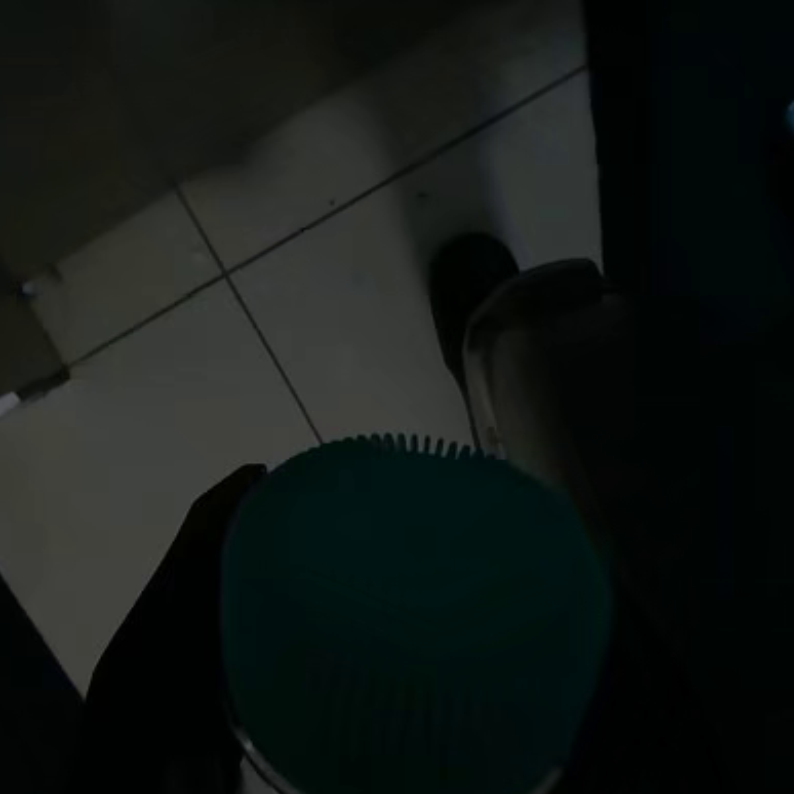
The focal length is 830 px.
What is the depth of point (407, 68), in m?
0.569
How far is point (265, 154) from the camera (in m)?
0.591
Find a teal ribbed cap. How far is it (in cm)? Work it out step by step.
Location: (417, 610)
Edges: (222, 632), (606, 632)
Size in the image = 606 - 222 = 384 px
True size: about 3.2 cm
Depth = focal length * true size / size in the image = 830 * 3.2 / 384 = 6.9 cm
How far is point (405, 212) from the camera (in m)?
0.596
